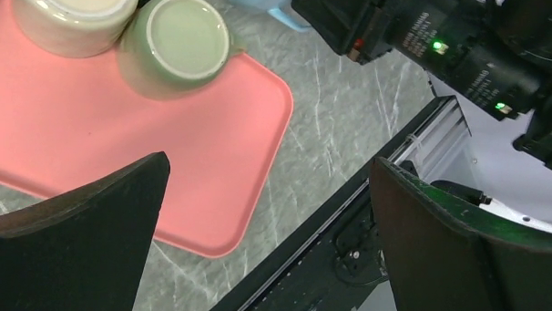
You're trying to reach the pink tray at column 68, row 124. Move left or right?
left
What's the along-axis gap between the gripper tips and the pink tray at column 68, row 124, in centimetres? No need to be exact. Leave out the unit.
12
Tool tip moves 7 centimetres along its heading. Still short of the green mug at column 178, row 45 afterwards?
yes
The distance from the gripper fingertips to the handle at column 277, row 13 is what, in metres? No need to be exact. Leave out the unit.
0.25
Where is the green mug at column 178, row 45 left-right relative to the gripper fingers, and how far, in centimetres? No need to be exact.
left by 8
